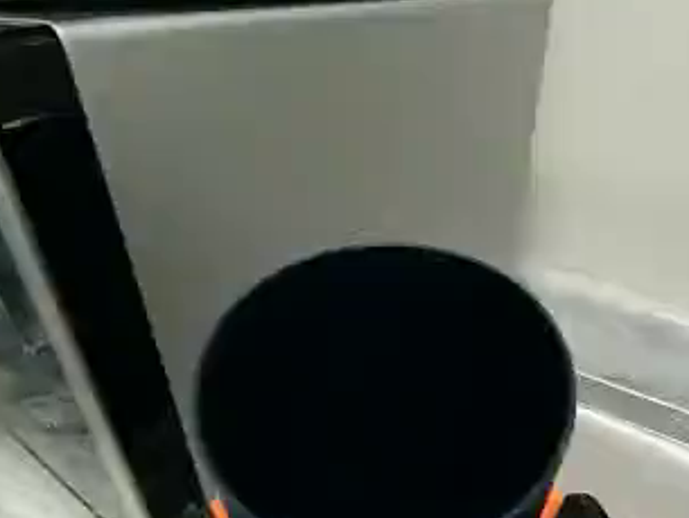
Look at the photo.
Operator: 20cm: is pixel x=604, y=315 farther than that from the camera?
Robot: yep
